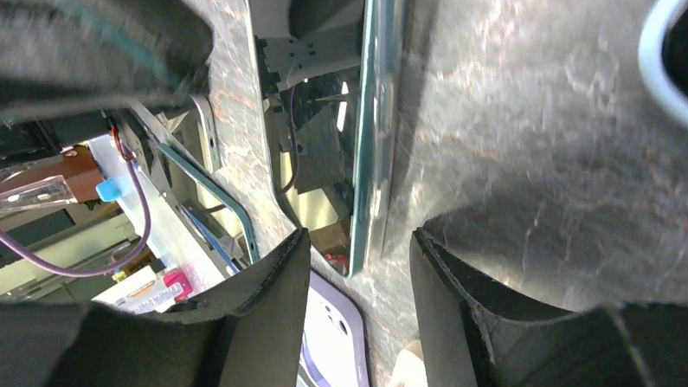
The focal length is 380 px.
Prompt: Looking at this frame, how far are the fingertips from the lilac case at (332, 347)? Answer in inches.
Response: My estimate: 6.6 inches.

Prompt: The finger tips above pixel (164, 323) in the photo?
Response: Yes.

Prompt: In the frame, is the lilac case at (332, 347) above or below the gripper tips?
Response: In the frame, the lilac case at (332, 347) is below the gripper tips.

